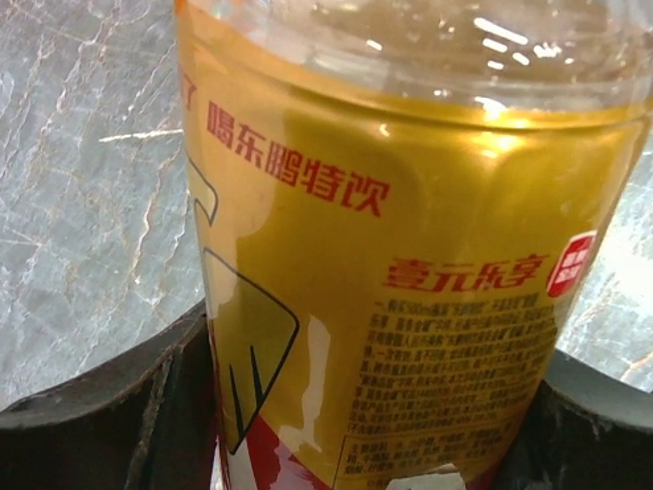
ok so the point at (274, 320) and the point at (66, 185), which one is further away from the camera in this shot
the point at (66, 185)
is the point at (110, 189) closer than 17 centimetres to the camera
no
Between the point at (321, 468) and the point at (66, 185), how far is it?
roughly 29.1 centimetres
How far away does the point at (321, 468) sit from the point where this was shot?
roughly 8.5 centimetres
